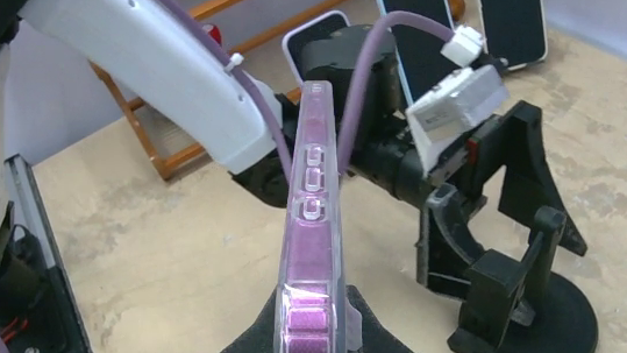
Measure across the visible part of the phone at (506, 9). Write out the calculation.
Actual size ≈ 7.3 cm
Edge pixels: (481, 12), (542, 5)
Size in pixels = √((542 − 481)² + (12 − 5)²) = 61 px
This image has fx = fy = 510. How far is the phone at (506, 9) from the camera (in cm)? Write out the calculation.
Depth = focal length × actual size / size in pixels = 510 × 7.3 / 61 = 61.0 cm
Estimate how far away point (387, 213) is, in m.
0.55
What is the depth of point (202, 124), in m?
0.37
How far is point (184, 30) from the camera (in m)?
0.33
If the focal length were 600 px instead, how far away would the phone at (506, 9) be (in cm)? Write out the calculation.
Depth = focal length × actual size / size in pixels = 600 × 7.3 / 61 = 71.8 cm
